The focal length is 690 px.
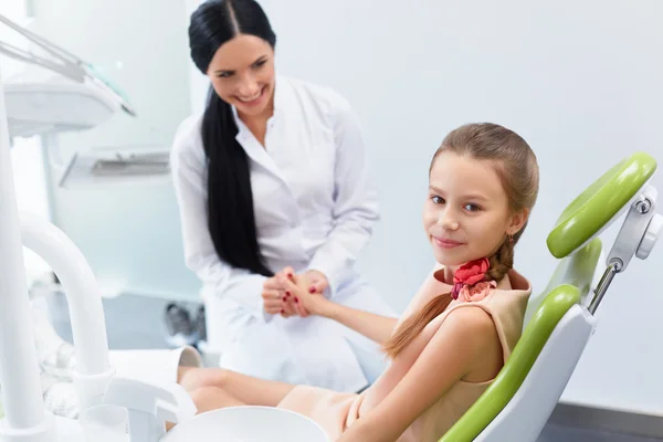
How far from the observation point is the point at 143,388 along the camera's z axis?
35.6 inches

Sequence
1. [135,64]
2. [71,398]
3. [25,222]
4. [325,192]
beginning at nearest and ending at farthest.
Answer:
1. [25,222]
2. [71,398]
3. [325,192]
4. [135,64]

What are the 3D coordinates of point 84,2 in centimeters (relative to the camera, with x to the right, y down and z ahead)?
(-83, -74, 233)

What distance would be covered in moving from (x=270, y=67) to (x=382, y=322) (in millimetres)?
672

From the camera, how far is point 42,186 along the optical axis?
8.69 ft

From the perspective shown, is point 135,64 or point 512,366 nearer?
point 512,366

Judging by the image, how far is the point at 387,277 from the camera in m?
1.99

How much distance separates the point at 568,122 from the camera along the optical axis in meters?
1.78

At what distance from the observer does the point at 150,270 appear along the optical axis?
2775mm

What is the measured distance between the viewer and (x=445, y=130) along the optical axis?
183 centimetres

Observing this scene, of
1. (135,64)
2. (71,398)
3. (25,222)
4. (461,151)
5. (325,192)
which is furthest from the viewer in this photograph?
(135,64)

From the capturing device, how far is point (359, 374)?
1711 millimetres

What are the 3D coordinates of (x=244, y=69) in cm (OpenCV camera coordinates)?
(-21, -36, 165)

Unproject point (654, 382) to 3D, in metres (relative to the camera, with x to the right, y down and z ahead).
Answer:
(0.90, 0.45, 1.93)

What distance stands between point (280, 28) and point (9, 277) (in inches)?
50.1

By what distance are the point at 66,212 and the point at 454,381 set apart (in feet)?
7.07

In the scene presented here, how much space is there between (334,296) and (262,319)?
20 centimetres

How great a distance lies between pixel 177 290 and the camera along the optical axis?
110 inches

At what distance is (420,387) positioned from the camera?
1.01m

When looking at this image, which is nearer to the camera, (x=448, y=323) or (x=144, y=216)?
(x=448, y=323)

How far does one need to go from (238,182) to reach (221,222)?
117 millimetres

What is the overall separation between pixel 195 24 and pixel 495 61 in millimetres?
760
